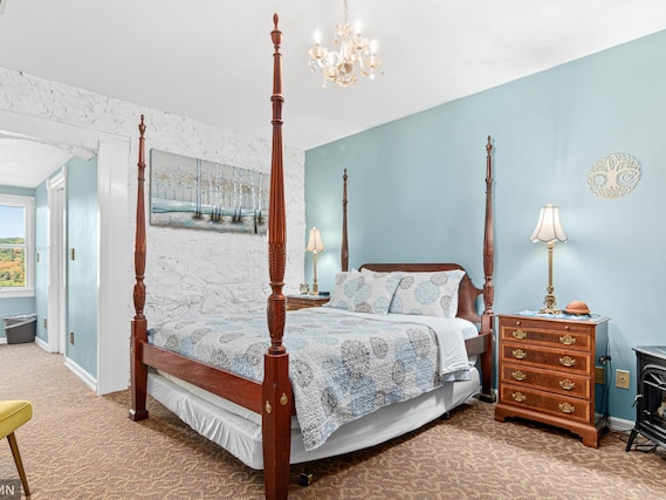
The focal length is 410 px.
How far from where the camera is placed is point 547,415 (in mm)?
2745

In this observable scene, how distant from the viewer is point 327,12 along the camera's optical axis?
96.6 inches

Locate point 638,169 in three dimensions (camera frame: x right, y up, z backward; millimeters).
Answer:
(2024, 536, -2815)

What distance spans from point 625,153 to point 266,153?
3462 mm

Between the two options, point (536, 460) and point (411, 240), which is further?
point (411, 240)

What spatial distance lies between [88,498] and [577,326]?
2859 millimetres

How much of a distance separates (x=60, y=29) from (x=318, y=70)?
1.75 metres

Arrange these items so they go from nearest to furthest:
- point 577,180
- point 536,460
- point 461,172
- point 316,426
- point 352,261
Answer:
1. point 316,426
2. point 536,460
3. point 577,180
4. point 461,172
5. point 352,261

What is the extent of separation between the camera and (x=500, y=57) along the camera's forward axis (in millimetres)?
3042

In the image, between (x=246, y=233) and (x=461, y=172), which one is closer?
(x=461, y=172)

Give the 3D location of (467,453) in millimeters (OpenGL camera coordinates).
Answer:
(789, -1197, -2456)

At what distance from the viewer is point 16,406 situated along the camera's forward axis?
6.12 feet

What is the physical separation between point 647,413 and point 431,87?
2727 millimetres

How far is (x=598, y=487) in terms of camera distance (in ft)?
6.88

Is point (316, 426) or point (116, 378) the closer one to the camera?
point (316, 426)

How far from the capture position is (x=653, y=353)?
2.38 metres

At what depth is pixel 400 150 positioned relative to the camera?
4.21m

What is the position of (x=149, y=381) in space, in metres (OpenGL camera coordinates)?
(-1.30, -0.93, -2.88)

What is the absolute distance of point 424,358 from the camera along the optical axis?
2689mm

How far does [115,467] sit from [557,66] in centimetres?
399

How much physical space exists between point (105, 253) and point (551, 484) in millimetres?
3579

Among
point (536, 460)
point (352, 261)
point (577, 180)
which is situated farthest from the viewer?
point (352, 261)

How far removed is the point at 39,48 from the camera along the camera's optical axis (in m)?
2.79
